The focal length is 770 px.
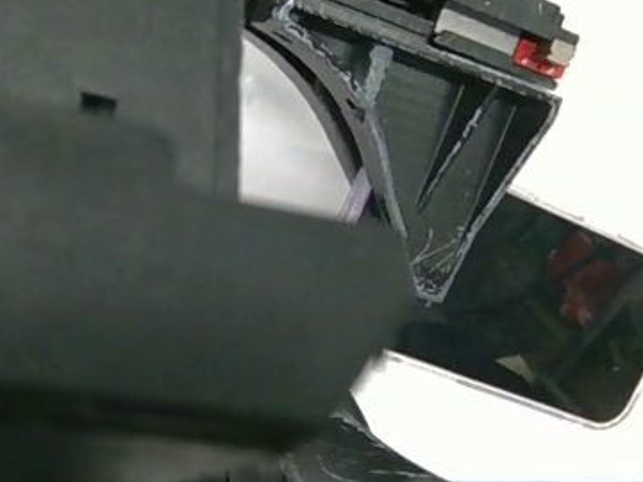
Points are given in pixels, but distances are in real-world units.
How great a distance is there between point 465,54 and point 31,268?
219 millimetres

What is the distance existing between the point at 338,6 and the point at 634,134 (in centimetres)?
19.9

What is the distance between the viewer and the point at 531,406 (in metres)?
0.34

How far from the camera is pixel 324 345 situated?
44 millimetres

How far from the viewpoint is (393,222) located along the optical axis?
268 mm

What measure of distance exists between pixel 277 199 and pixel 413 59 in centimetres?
13.1

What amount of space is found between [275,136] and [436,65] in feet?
0.43

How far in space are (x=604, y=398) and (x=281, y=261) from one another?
1.067ft

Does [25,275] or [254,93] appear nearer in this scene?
[25,275]

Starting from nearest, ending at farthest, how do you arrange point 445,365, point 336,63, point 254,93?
point 336,63, point 445,365, point 254,93

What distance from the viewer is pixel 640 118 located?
0.37 meters

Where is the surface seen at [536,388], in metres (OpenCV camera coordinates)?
(0.087, 0.061, 0.340)

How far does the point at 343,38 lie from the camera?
233mm

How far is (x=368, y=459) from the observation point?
0.08 m

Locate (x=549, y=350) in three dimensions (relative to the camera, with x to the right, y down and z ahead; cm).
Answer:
(9.2, 4.6, 34.2)

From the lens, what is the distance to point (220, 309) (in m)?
0.04

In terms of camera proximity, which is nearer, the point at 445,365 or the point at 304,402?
the point at 304,402

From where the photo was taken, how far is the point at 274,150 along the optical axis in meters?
0.36

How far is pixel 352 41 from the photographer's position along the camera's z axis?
0.23 meters

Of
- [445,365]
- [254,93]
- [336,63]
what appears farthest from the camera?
[254,93]

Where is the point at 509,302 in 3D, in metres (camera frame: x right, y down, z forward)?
(0.077, 0.026, 0.344)

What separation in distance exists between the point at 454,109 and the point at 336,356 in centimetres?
22.3
